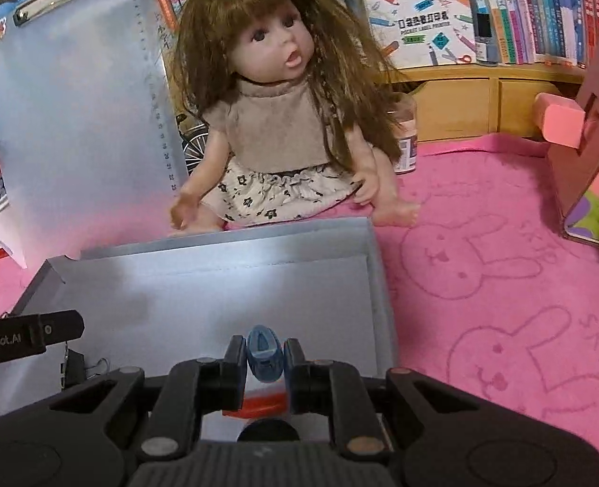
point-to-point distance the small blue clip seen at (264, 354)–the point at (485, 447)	9.1 cm.
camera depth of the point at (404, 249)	25.8 cm.
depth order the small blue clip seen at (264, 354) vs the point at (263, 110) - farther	The point at (263, 110).
